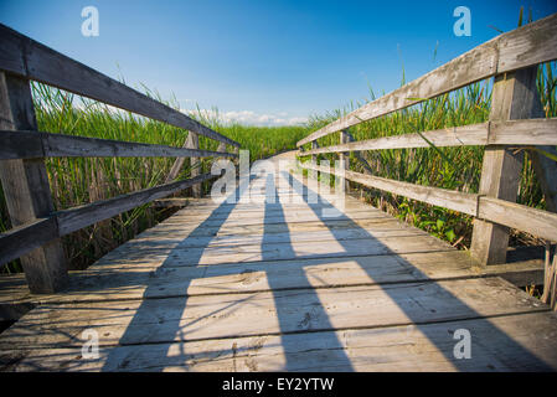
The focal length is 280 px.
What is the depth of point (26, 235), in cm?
109.5
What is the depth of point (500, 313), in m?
1.10
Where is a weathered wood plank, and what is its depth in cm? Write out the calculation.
Position in the image: (503, 160)
Opposite edges: (485, 262), (520, 71)
Span in the image = √((520 − 485)² + (262 − 71)²) = 194 px
True span ≈ 88.0 cm
Distance = focal length × true span ÷ span in the image = 280 × 88.0 ÷ 194 = 127.0 cm
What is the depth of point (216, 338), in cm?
103.0
